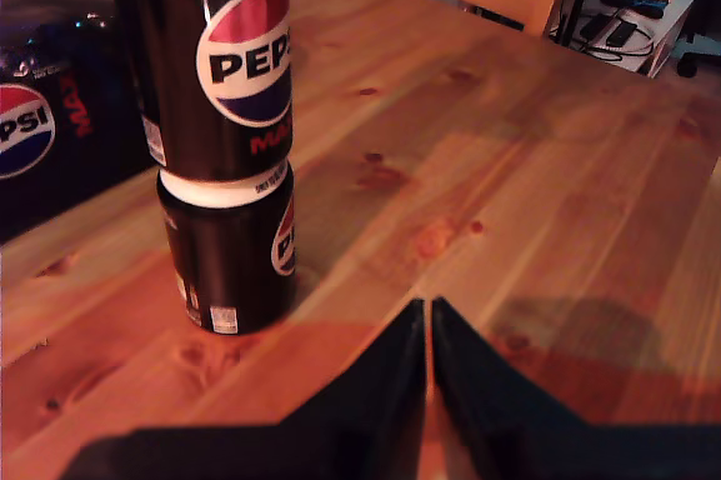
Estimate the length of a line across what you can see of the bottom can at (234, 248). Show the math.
Actual size ≈ 6.0 cm
Opposite edges: (172, 254), (293, 244)
Apparent size = sqrt((293 - 172)^2 + (254 - 244)^2) = 121 px
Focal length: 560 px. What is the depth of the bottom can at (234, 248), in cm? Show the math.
Depth = focal length * actual size / apparent size = 560 * 6.0 / 121 = 27.8 cm
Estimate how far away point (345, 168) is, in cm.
45.8
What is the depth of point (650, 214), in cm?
45.8
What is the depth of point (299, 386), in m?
0.31
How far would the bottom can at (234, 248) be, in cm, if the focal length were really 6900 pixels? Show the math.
Depth = focal length * actual size / apparent size = 6900 * 6.0 / 121 = 342.1 cm
